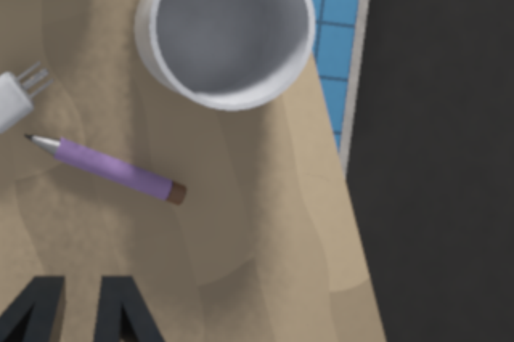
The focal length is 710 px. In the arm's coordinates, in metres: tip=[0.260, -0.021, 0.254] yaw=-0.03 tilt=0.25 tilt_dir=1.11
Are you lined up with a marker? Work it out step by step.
Marker: pixel (111, 169)
Spot straight below the gripper: (72, 104)
Offset right in the picture ≈ 0.023 m
Offset up in the picture ≈ -0.038 m
Picture right, in the arm's axes = (cos(yaw), sin(yaw)) = (cos(-0.03), sin(-0.03)) = (1.000, -0.030)
Picture up, in the arm's axes = (-sin(yaw), cos(yaw)) = (0.030, 1.000)
Move = offset right · picture right + offset up · picture up = 0.023 · (1.000, -0.030) + (-0.038) · (0.030, 1.000) = (0.022, -0.039) m
Target = tip + move = (0.260, -0.021) + (0.022, -0.039) = (0.282, -0.060) m
Length of the move = √(0.022² + (-0.039)²) = 0.045 m
Lined up (within 0.02 m)? 0.045 ≥ 0.02, so no
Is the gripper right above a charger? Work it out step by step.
Charger: pixel (8, 98)
Spot straight below the gripper: (72, 104)
Offset right in the picture ≈ -0.036 m
Offset up in the picture ≈ 0.006 m
Picture right, in the arm's axes = (cos(yaw), sin(yaw)) = (cos(-0.03), sin(-0.03)) = (1.000, -0.030)
Picture up, in the arm's axes = (-sin(yaw), cos(yaw)) = (0.030, 1.000)
Move = offset right · picture right + offset up · picture up = -0.036 · (1.000, -0.030) + 0.006 · (0.030, 1.000) = (-0.036, 0.007) m
Target = tip + move = (0.260, -0.021) + (-0.036, 0.007) = (0.224, -0.014) m
Length of the move = √((-0.036)² + 0.007²) = 0.037 m
Lined up (within 0.02 m)? 0.037 ≥ 0.02, so no
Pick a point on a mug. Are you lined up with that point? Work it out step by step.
Mug: pixel (222, 18)
Spot straight below the gripper: (72, 104)
Offset right in the picture ≈ 0.092 m
Offset up in the picture ≈ 0.054 m
Picture right, in the arm's axes = (cos(yaw), sin(yaw)) = (cos(-0.03), sin(-0.03)) = (1.000, -0.030)
Picture up, in the arm's axes = (-sin(yaw), cos(yaw)) = (0.030, 1.000)
Move = offset right · picture right + offset up · picture up = 0.092 · (1.000, -0.030) + 0.054 · (0.030, 1.000) = (0.094, 0.051) m
Target = tip + move = (0.260, -0.021) + (0.094, 0.051) = (0.354, 0.030) m
Length of the move = √(0.094² + 0.051²) = 0.107 m
Lined up (within 0.02 m)? 0.107 ≥ 0.02, so no
